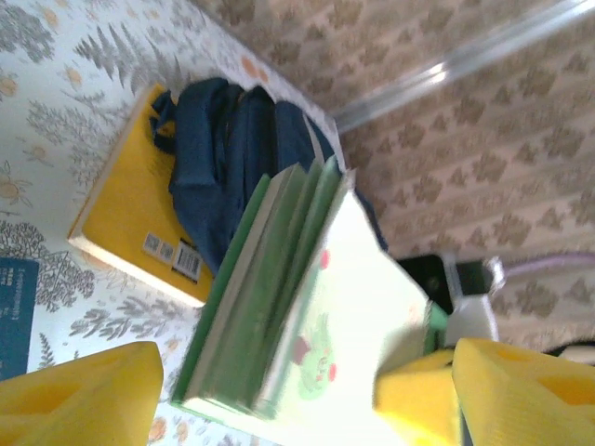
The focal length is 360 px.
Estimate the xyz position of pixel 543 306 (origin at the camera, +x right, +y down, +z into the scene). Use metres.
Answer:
(0.454, 0.155, 0.671)

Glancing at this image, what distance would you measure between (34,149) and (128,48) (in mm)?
181

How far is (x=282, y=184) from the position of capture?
0.456 ft

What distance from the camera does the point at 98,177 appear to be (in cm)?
32.6

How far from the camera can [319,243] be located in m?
0.13

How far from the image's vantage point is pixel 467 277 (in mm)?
224

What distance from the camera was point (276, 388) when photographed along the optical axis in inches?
4.13

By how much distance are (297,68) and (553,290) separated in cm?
67.0

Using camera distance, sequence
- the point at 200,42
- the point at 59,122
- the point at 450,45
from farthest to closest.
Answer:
the point at 450,45
the point at 200,42
the point at 59,122

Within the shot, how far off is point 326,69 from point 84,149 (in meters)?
0.60

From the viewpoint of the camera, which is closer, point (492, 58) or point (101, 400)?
point (101, 400)

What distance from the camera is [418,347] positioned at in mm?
190

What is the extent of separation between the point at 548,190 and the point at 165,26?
725mm

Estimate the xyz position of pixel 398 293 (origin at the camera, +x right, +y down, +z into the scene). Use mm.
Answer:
(49, 35, 180)

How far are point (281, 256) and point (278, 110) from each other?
1.141ft

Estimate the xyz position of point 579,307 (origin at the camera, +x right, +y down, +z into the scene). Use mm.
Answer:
(500, 150, 642)

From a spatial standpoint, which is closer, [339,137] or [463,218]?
[463,218]

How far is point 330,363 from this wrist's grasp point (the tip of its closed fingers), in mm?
42

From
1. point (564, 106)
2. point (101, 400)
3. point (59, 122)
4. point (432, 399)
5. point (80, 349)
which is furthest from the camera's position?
point (564, 106)

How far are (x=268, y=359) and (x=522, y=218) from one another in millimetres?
756

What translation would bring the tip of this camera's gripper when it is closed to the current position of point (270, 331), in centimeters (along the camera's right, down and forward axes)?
(-1.1, -0.1, 1.9)

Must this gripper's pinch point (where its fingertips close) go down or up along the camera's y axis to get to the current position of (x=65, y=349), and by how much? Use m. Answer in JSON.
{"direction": "down", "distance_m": 0.058}

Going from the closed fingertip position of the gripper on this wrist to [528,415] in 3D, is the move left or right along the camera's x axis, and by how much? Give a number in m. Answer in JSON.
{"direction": "right", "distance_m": 0.039}

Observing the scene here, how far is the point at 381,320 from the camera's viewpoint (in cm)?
16.4

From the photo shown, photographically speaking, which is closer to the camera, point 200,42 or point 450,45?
point 200,42

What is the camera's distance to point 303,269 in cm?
12.5

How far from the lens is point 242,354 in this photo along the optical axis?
0.340 feet
